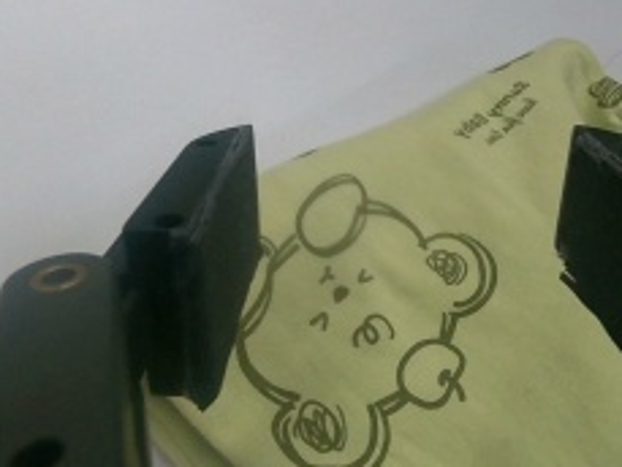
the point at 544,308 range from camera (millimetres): 208
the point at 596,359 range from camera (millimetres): 196
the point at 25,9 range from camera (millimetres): 266
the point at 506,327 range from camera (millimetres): 202
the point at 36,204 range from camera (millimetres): 205
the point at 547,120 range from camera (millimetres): 285
